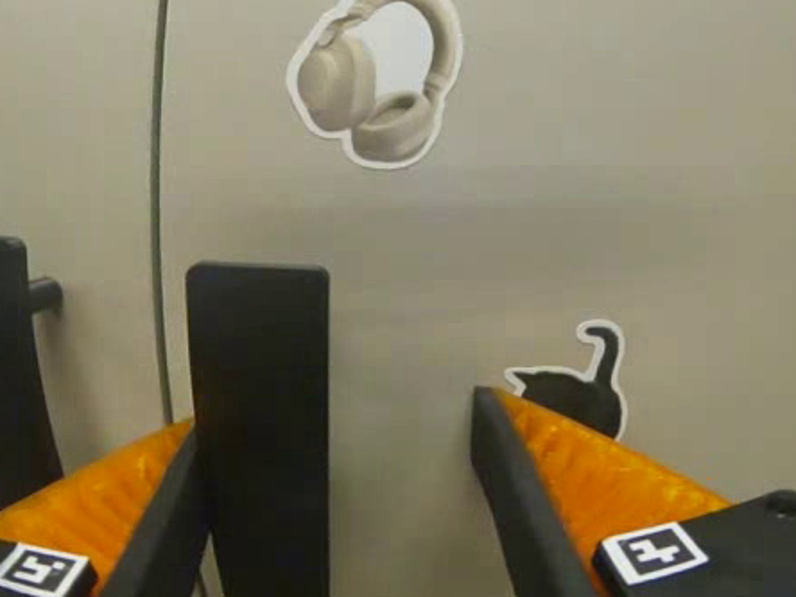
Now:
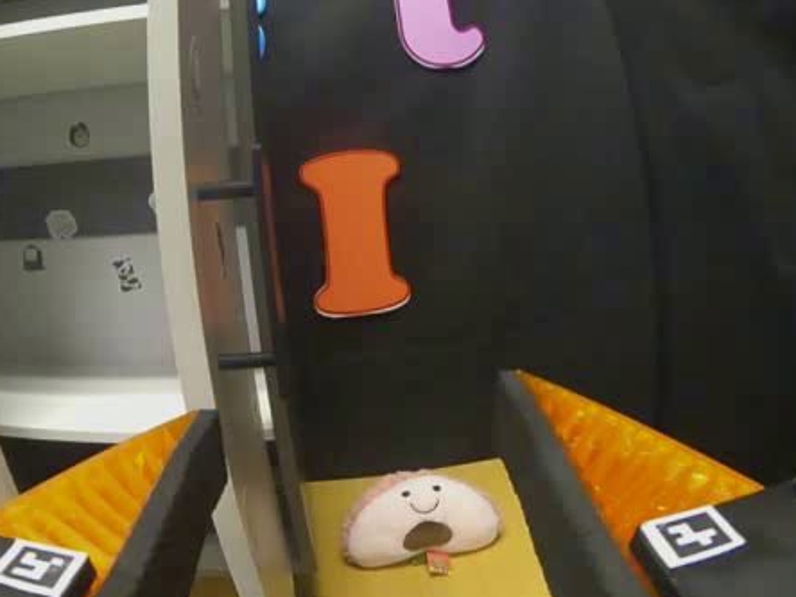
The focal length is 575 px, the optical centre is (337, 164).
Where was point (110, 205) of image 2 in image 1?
hidden
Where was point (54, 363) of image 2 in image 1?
hidden
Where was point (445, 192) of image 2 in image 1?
hidden
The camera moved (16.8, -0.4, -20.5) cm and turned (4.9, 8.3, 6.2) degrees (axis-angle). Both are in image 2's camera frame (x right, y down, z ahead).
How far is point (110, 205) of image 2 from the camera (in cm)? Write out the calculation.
In image 1: hidden, so can't triangulate
Depth ≈ 49.8 cm
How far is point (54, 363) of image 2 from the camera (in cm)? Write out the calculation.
In image 1: hidden, so can't triangulate
Depth ≈ 47.5 cm
